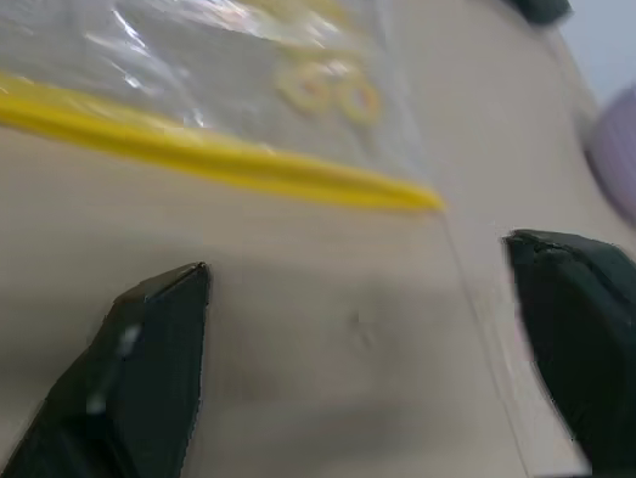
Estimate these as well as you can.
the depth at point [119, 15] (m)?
0.112 m

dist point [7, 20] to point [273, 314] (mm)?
84 mm

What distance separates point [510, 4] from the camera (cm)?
43.9 cm

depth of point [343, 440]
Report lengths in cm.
11.2 cm

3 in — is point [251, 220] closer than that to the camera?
no

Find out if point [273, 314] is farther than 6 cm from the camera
yes

